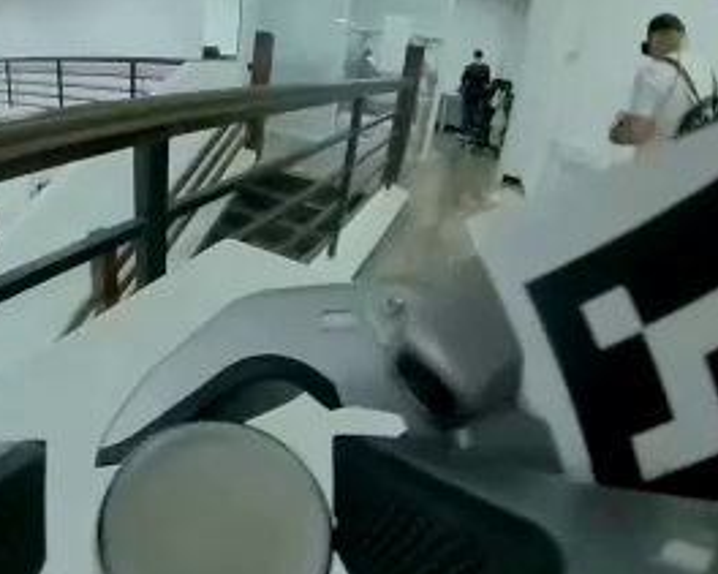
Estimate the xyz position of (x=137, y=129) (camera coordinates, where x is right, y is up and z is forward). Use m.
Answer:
(-0.336, 0.253, 0.552)

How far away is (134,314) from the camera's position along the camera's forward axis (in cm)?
52.8

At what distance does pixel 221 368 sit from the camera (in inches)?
5.70

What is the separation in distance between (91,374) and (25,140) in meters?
0.31

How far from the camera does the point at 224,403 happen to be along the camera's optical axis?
0.502 feet

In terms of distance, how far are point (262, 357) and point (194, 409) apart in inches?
1.33

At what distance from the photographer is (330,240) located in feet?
8.10

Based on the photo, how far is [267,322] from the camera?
147mm

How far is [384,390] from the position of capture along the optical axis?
13.5cm

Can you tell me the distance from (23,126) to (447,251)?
3.33 meters

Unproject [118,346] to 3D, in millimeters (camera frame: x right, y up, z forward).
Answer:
(-304, -85, 469)

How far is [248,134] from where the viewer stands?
4.03 meters

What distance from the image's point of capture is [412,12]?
5164 millimetres

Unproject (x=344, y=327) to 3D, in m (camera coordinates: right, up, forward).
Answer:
(-0.005, -0.014, 0.142)

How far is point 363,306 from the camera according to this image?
0.14 metres

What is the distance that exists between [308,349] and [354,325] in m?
0.02

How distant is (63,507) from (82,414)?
0.11 metres

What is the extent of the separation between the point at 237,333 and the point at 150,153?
669 mm
